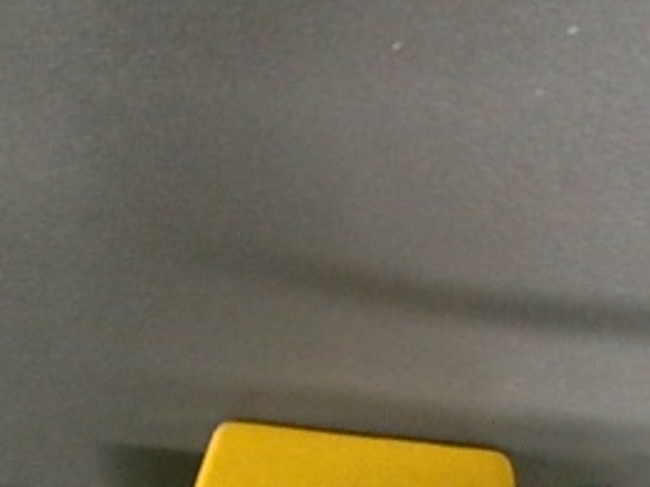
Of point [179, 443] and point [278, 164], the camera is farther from point [179, 443].
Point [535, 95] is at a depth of 13.5 centimetres.
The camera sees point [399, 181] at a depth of 14.2 centimetres.
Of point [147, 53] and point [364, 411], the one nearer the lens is point [147, 53].
